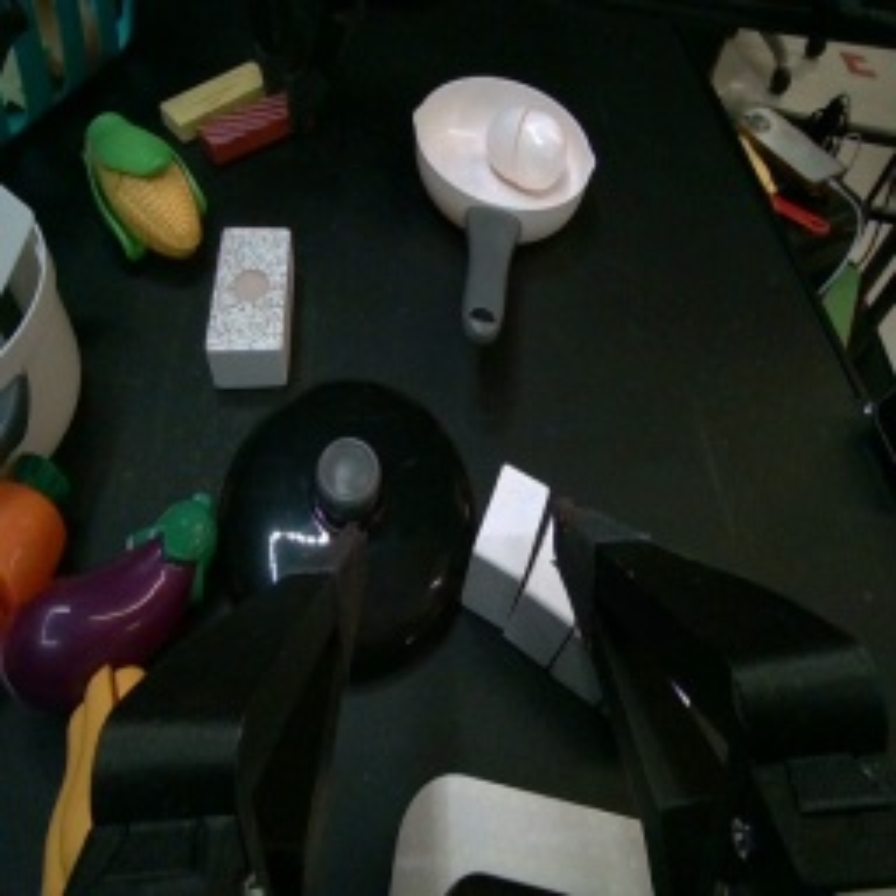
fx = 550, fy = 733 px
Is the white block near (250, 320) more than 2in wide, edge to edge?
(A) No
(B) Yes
(A)
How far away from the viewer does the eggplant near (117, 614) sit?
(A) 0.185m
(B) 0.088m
(A)
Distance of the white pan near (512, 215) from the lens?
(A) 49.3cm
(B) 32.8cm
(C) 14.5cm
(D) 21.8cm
(B)
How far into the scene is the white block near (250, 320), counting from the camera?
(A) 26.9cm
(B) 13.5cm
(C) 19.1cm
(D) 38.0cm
(A)
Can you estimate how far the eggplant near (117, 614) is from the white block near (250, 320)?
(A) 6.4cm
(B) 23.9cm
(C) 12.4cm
(C)
